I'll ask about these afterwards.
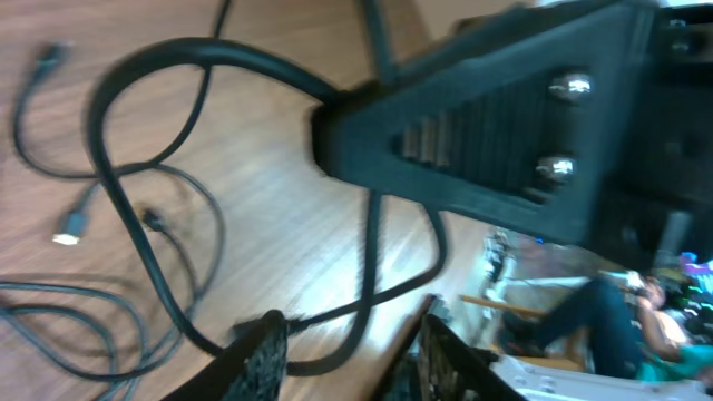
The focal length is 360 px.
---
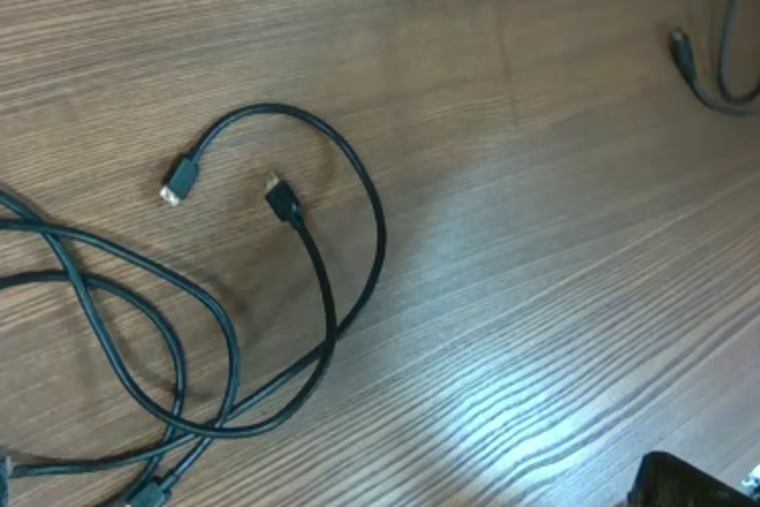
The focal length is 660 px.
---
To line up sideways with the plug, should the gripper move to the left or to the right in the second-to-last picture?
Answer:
Left
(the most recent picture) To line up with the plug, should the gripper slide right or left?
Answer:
Left
